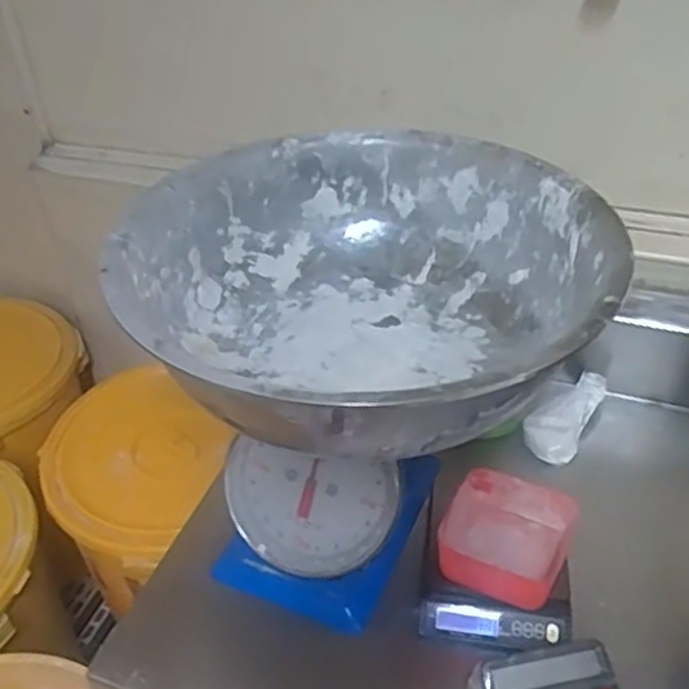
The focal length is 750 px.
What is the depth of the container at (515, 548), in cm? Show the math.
Edges: (442, 518), (565, 560)
Physical span ~ 14.2 cm
Span in pixels = sqrt((565 - 442)**2 + (560 - 518)**2) = 130 px
Depth = focal length * physical span / span in pixels = 750 * 14.2 / 130 = 81.9 cm
